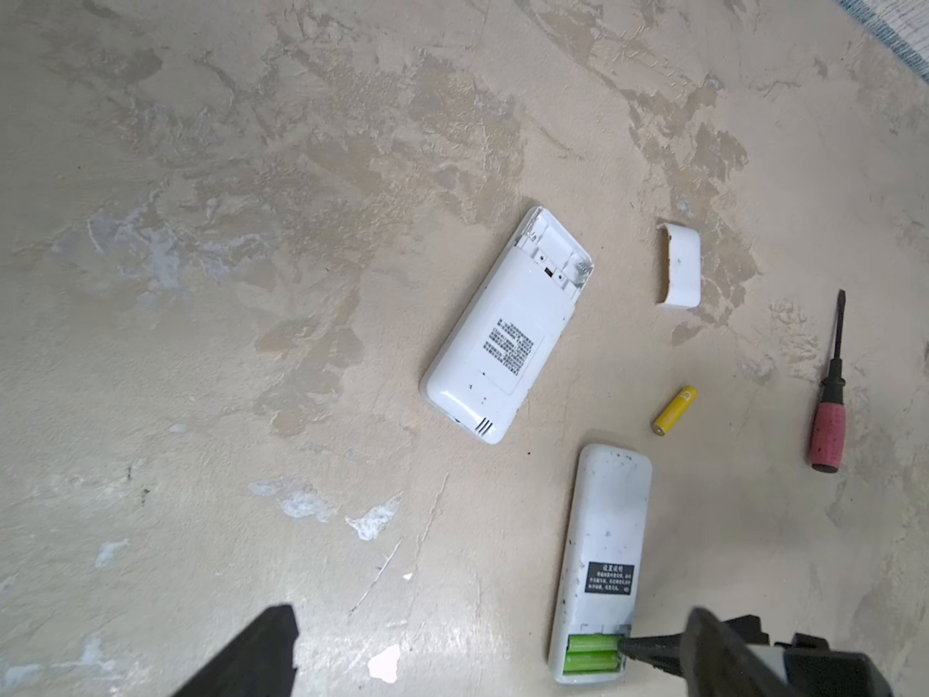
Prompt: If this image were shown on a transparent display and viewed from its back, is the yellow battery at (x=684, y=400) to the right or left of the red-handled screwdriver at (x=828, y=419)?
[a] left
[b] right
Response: [b]

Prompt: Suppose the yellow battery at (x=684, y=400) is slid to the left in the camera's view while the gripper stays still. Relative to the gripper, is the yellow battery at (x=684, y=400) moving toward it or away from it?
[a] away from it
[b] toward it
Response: [b]

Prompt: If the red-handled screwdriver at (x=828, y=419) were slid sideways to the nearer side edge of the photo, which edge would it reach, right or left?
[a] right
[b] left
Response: [a]

